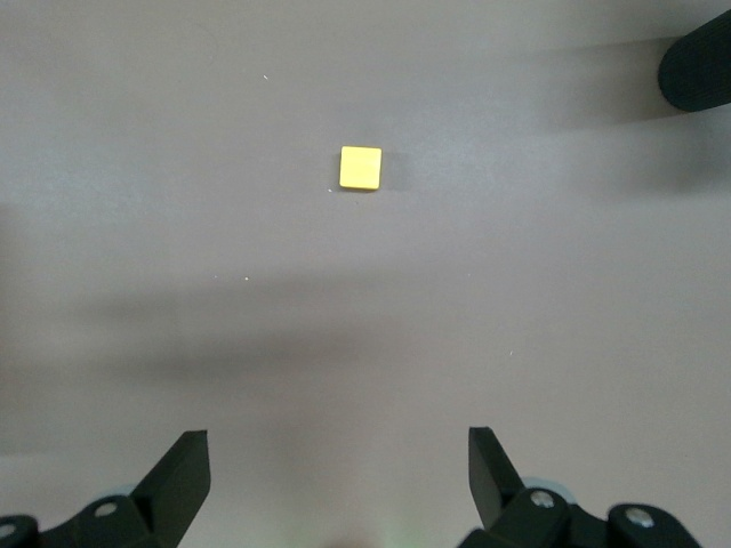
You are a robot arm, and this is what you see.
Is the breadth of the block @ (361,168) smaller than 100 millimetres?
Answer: yes
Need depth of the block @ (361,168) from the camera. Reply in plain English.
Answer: 558 millimetres or so.
